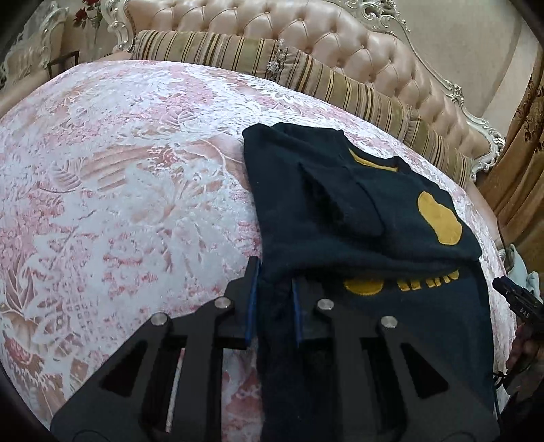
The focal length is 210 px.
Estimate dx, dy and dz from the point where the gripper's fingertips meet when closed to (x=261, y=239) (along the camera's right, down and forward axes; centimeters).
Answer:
(-0.9, -1.6, 1.3)

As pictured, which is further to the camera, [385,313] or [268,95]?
[268,95]

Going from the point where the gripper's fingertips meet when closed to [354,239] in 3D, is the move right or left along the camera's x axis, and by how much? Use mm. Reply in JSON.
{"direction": "right", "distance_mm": 54}

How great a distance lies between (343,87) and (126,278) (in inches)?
28.24

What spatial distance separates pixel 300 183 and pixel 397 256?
0.315ft

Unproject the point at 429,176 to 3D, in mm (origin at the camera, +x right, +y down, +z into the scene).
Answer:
(350, -83, 374)

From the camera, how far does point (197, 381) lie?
1.63 inches

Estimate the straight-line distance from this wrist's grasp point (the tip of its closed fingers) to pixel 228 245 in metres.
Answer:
0.032

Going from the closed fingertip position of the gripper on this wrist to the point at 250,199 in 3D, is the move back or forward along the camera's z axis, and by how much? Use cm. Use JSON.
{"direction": "forward", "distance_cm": 3.1}

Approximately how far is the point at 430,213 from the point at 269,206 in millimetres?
201

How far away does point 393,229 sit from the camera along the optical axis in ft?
0.455

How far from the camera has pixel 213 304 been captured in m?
0.077

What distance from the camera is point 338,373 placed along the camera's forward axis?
0.149 ft

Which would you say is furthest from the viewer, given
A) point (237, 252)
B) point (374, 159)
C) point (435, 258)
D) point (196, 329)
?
point (374, 159)

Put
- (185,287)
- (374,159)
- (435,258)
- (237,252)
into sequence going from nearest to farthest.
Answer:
(185,287) < (237,252) < (435,258) < (374,159)

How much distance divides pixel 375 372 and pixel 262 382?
64 millimetres

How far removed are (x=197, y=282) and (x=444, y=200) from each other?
333 mm

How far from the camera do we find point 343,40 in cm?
56.3

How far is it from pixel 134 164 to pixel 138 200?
0.137ft

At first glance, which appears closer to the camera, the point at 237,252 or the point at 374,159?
the point at 237,252

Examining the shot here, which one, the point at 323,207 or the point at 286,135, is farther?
the point at 286,135

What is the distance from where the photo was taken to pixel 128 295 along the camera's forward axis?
0.090m

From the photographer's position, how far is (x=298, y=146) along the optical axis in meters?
0.189

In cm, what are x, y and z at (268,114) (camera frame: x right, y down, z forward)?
(-0.9, -13.6, 26.6)

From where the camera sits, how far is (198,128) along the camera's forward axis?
0.198m

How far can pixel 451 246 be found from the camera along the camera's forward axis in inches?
6.96

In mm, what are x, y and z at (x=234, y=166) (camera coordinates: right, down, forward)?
(-35, -41, 179)
